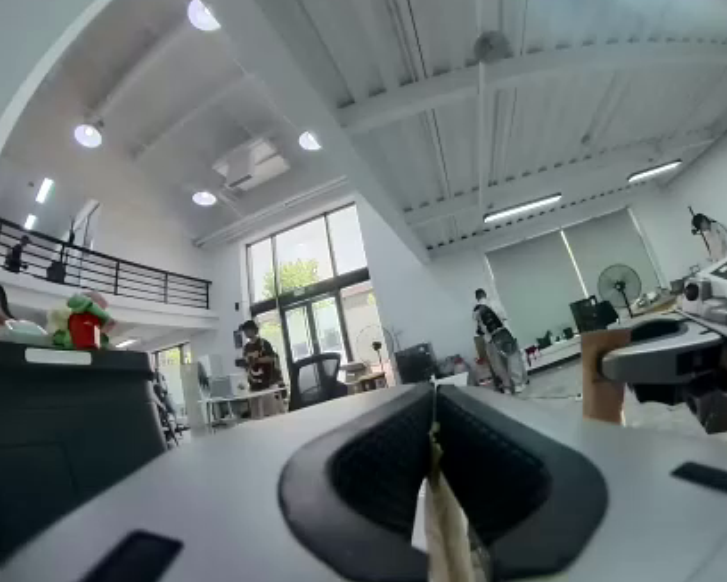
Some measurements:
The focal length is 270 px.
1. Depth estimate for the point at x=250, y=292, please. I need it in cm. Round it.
Approximately 708 cm.
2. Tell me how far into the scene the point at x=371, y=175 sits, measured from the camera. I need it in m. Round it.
Approximately 2.23 m.
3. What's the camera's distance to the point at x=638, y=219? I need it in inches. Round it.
Approximately 146 in.
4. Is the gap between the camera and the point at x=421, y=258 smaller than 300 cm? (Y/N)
N.
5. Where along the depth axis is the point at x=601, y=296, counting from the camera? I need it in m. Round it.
Approximately 3.63 m.
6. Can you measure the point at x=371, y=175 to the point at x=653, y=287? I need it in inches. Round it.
Approximately 239 in.
